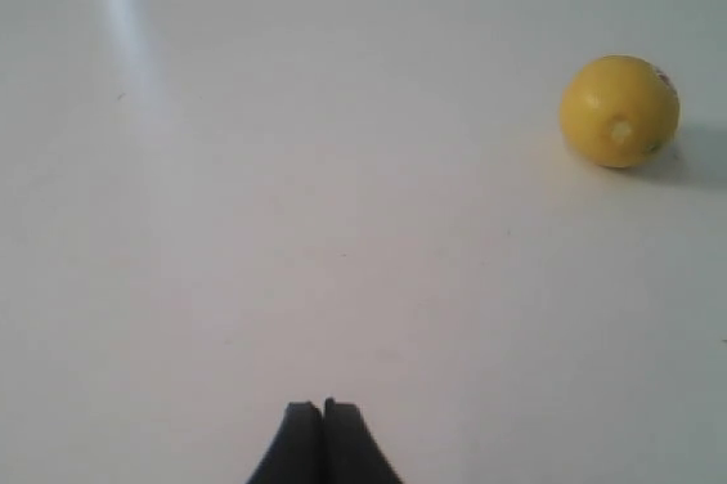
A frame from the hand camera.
Question: What about the lemon at 620,108, within 20 centimetres of the jaw tips?
Answer: nope

